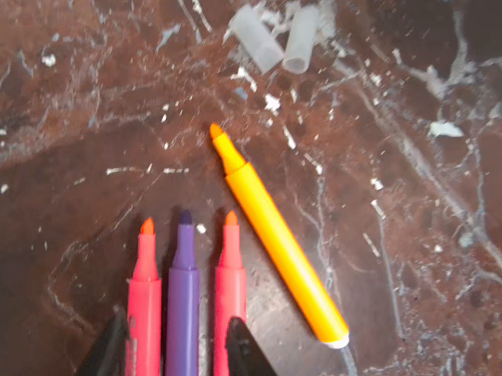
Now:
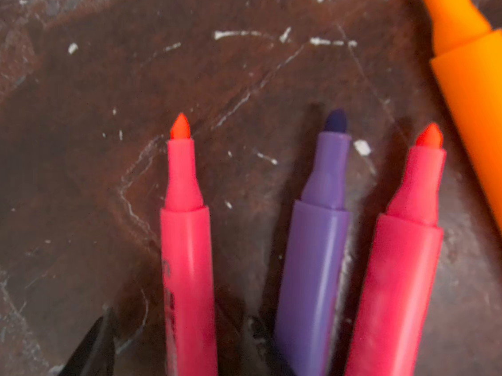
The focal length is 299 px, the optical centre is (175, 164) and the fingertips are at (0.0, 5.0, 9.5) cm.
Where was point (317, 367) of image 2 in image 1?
out of view
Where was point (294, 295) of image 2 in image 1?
[175, 332]
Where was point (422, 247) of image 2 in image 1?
[236, 282]
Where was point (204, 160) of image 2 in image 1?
[108, 253]
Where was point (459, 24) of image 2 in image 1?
[231, 161]
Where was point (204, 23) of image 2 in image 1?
[99, 164]
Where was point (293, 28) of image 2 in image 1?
[153, 164]
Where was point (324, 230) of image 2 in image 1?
[186, 284]
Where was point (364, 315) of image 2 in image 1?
[217, 334]
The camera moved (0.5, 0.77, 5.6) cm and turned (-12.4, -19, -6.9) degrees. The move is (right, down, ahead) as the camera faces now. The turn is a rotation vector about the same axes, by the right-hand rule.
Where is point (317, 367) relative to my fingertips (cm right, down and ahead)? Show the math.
Same point in image 1: out of view, so can't triangulate
Estimated depth ≈ 8.6 cm
Right of the camera ≈ 4.1 cm
Down from the camera ≈ 5.5 cm
From the fingertips = (right, down, depth) - fingertips = (4.1, 5.5, 8.6) - (0.0, 5.0, 9.5) = (4.1, 0.5, -0.9) cm
Would closing now pinch that exact spot? maybe
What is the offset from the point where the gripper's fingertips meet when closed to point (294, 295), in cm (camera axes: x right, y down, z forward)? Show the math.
Same point in image 1: (175, 332)
Lens distortion: small
Without the rotation = (175, 332) rotated by (12.4, 19, 6.9) degrees = (257, 265)
Disparity in x = 257 - 294 = -37 px
Pixels from centre = 257 - 175 = 82 px
Depth = (focal length × move right - pixels from centre × move ahead) / disparity = (299 × 0.5 - 82 × 5.6) / (-37) = (149.5 - 459.2) / (-37) = -309.7 / (-37) = 8.4 cm
Right of the camera ≈ 3.3 cm
Down from the camera ≈ 3.4 cm
From the fingertips = (right, down, depth) - fingertips = (3.3, 3.4, 8.4) - (0.0, 5.0, 9.5) = (3.3, -1.6, -1.1) cm
Would closing now pinch that exact spot? no
